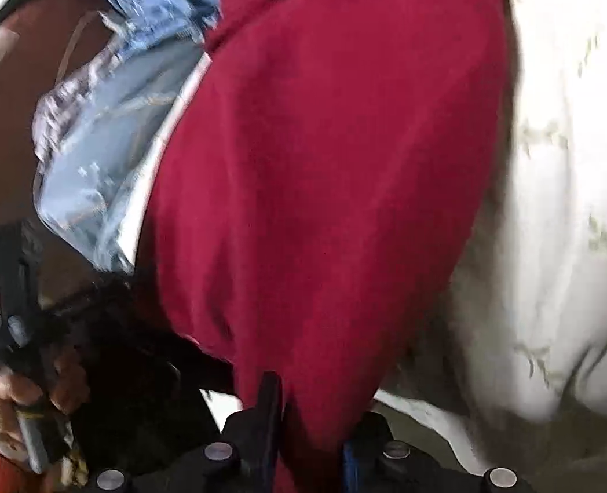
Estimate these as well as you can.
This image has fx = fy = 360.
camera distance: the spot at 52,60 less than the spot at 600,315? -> Nope
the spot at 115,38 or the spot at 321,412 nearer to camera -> The spot at 321,412
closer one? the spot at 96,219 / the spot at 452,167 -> The spot at 452,167
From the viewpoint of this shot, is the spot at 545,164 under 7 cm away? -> Nope
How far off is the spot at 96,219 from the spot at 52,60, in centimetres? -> 50.7 cm
